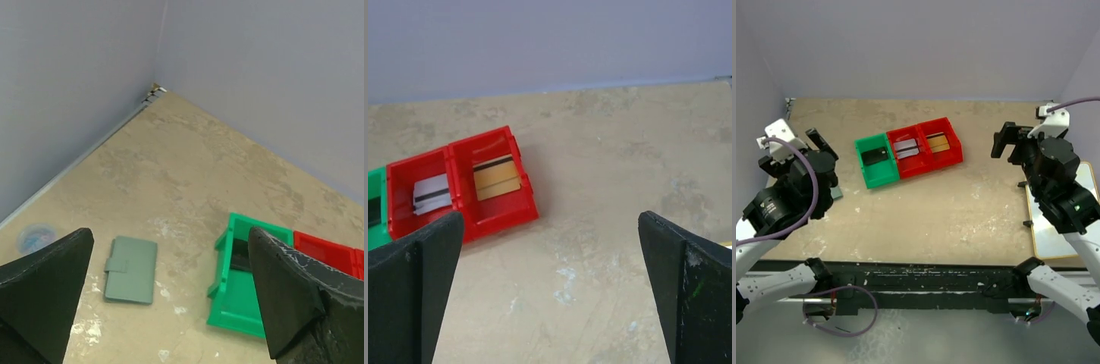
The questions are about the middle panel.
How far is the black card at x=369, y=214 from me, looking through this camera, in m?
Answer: 0.581 metres
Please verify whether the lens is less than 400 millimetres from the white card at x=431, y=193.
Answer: no
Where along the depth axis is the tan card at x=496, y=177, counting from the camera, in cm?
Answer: 58.9 centimetres
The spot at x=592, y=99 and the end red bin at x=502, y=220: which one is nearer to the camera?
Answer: the end red bin at x=502, y=220
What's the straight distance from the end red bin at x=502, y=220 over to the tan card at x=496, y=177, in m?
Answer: 0.113 metres
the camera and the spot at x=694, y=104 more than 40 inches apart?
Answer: no
